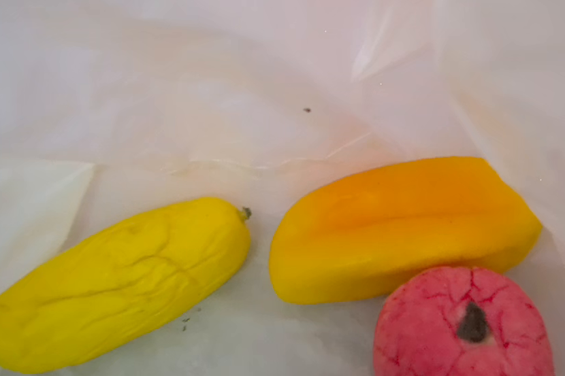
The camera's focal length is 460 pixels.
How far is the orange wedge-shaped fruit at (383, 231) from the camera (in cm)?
20.2
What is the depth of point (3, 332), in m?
0.194
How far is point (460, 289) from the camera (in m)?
0.168
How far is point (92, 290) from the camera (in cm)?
20.1
